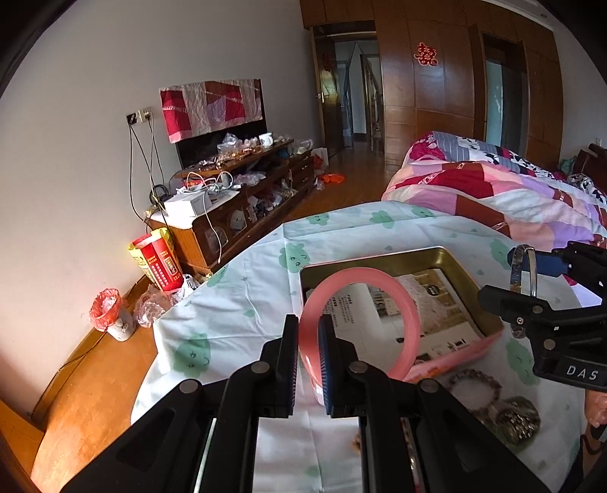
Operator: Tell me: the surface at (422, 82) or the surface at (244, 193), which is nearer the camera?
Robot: The surface at (244, 193)
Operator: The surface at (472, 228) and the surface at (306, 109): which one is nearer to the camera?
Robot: The surface at (472, 228)
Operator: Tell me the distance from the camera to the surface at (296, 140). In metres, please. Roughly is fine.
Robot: 1.8 m
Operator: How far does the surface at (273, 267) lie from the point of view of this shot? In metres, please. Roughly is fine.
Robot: 0.3 m
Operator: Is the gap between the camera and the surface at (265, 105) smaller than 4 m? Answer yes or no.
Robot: Yes
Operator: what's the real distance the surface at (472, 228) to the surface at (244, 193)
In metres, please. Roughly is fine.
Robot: 1.2 m
